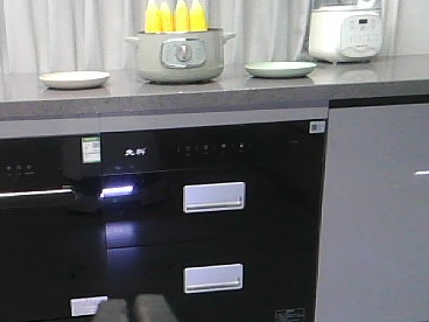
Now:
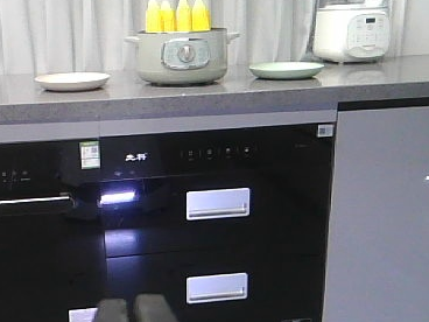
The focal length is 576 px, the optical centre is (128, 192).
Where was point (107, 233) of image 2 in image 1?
[108, 225]
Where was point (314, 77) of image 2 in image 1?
[307, 76]
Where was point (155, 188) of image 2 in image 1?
[154, 182]
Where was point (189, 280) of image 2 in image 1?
[186, 271]
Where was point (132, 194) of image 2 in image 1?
[131, 187]
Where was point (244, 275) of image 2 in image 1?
[239, 266]
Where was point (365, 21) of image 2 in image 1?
[358, 22]
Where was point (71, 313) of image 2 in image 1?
[73, 302]
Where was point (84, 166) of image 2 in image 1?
[85, 160]
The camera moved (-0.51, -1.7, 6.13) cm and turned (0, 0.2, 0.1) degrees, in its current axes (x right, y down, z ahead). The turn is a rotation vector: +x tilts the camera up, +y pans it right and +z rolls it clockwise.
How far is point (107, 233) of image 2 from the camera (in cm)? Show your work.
Same point in image 1: (108, 225)
Lens distortion: small
Without the rotation = (108, 225) rotated by (0, -0.2, -0.1) degrees = (106, 225)
Disparity in y = 225 - 233 = -8 px, too small to triangulate
Estimated depth ≈ 144.3 cm
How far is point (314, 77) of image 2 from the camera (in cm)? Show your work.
Same point in image 1: (307, 76)
Lens distortion: small
Without the rotation = (307, 76) rotated by (0, -0.2, -0.1) degrees = (305, 76)
Disparity in x = 305 - 314 = -9 px, too small to triangulate
Estimated depth ≈ 154.9 cm
